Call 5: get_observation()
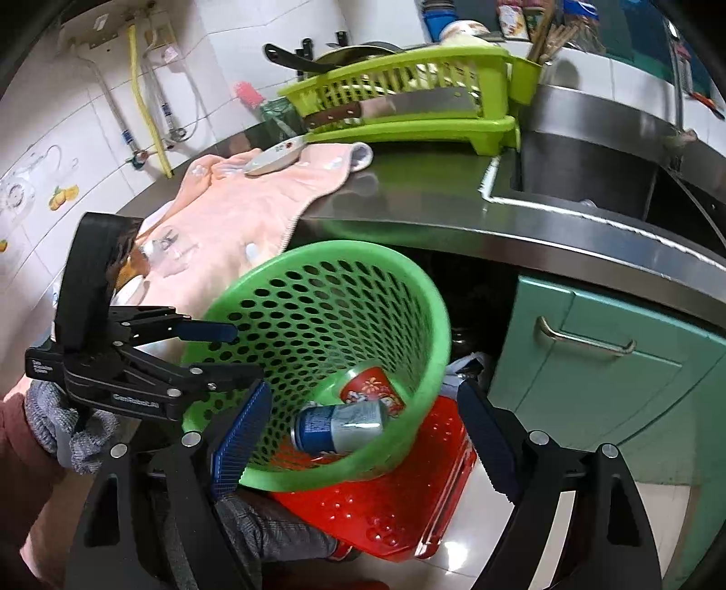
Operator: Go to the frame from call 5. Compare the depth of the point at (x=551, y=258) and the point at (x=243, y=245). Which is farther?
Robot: the point at (x=243, y=245)
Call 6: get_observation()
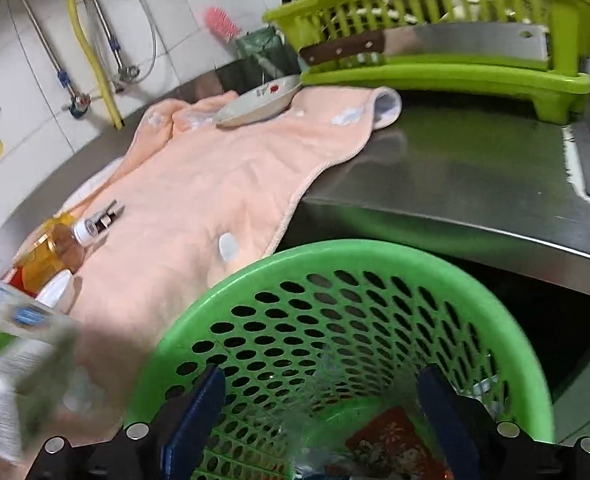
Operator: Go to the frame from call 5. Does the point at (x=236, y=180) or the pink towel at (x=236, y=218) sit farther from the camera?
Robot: the point at (x=236, y=180)
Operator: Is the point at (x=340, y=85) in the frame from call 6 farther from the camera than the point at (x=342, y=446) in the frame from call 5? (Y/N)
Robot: Y
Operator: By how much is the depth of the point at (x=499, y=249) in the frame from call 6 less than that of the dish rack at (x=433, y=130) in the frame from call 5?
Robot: 7.1 inches
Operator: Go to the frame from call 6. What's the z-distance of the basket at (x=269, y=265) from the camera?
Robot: 10.1 inches
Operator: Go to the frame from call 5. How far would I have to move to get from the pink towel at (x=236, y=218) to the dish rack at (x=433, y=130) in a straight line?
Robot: 12.9 inches
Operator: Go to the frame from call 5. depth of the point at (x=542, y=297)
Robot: 9.5 inches
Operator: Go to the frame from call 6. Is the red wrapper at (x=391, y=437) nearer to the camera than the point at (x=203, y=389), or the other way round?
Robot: the point at (x=203, y=389)
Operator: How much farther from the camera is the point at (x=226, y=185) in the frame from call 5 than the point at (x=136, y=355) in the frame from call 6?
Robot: 14.6 inches
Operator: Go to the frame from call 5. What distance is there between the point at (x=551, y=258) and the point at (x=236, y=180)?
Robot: 26.3 inches
